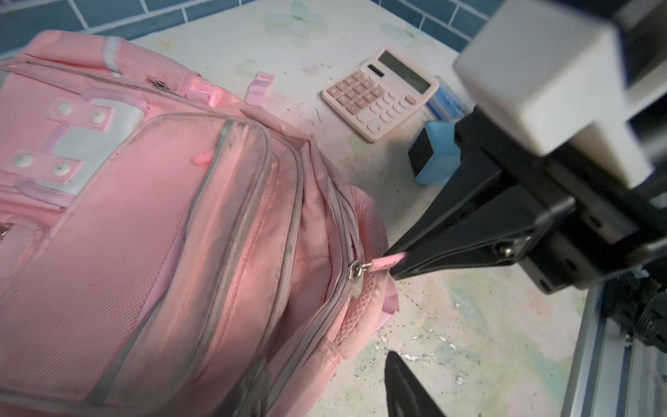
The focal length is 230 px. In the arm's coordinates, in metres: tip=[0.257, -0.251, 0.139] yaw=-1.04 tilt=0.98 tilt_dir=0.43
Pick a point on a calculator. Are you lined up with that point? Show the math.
Calculator: at (379, 93)
Going straight down, the gripper lands at: (312, 364)
Offset right in the picture ~ 0.104 m
Offset up in the picture ~ 0.338 m
Picture right, in the arm's axes = (cos(yaw), sin(yaw)) = (cos(-1.04), sin(-1.04)) = (0.506, -0.862)
Picture up, in the arm's axes = (-sin(yaw), cos(yaw)) = (0.862, 0.506)
Move = offset right * picture right + offset up * picture up = 0.104 * (0.506, -0.862) + 0.338 * (0.862, 0.506) = (0.344, 0.081) m
Goal = tip + move = (0.257, -0.251) + (0.344, 0.081) = (0.601, -0.170) m
Distance to move = sqrt(0.344**2 + 0.081**2) = 0.353 m
Lined up (within 0.02 m)? 0.353 >= 0.02, so no
